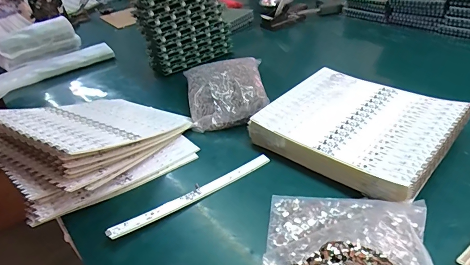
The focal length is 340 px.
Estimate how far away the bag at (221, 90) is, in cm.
75.9
